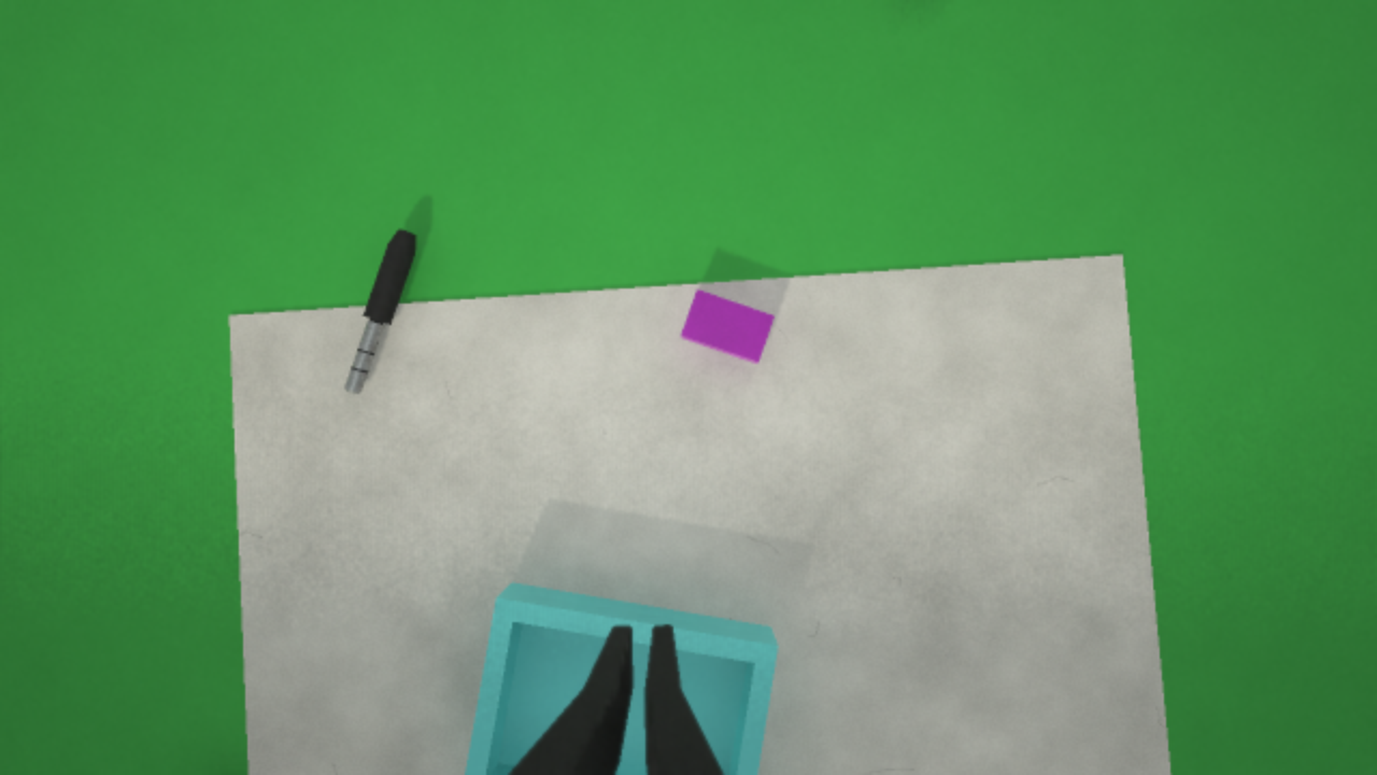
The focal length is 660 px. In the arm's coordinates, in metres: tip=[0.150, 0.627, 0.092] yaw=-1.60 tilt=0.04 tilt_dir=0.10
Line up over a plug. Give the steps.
Plug: at (381, 304)
Where the gripper would land: (664, 543)
Error right in the image ≈ -0.108 m
Error up in the image ≈ 0.096 m
Image right, in the arm's axes = (cos(yaw), sin(yaw)) = (cos(-1.60), sin(-1.60)) = (-0.029, -1.000)
Image up, in the arm's axes = (-sin(yaw), cos(yaw)) = (1.000, -0.029)
Move = error right × image right + error up × image up = -0.108 × (-0.029, -1.000) + 0.096 × (1.000, -0.029) = (0.099, 0.105) m
Target = tip + move = (0.150, 0.627) + (0.099, 0.105) = (0.249, 0.732) m
Length of the move = √(0.099² + 0.105²) = 0.144 m
Lined up to begin with (within 0.02 m)? 0.144 ≥ 0.02, so no
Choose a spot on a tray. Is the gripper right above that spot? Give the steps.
Tray: at (564, 659)
Where the gripper would land: (664, 543)
Error right in the image ≈ -0.039 m
Error up in the image ≈ -0.043 m
Image right, in the arm's axes = (cos(yaw), sin(yaw)) = (cos(-1.60), sin(-1.60)) = (-0.029, -1.000)
Image up, in the arm's axes = (-sin(yaw), cos(yaw)) = (1.000, -0.029)
Move = error right × image right + error up × image up = -0.039 × (-0.029, -1.000) + (-0.043) × (1.000, -0.029) = (-0.042, 0.040) m
Target = tip + move = (0.150, 0.627) + (-0.042, 0.040) = (0.108, 0.667) m
Length of the move = √((-0.042)² + 0.040²) = 0.058 m
Lined up (within 0.02 m)? 0.058 ≥ 0.02, so no
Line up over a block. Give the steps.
Block: at (728, 326)
Where the gripper would land: (664, 543)
Error right in the image ≈ 0.027 m
Error up in the image ≈ 0.086 m
Image right, in the arm's axes = (cos(yaw), sin(yaw)) = (cos(-1.60), sin(-1.60)) = (-0.029, -1.000)
Image up, in the arm's axes = (-sin(yaw), cos(yaw)) = (1.000, -0.029)
Move = error right × image right + error up × image up = 0.027 × (-0.029, -1.000) + 0.086 × (1.000, -0.029) = (0.085, -0.029) m
Target = tip + move = (0.150, 0.627) + (0.085, -0.029) = (0.235, 0.598) m
Length of the move = √(0.085² + (-0.029)²) = 0.090 m
Lined up to begin with (within 0.02 m)? 0.090 ≥ 0.02, so no
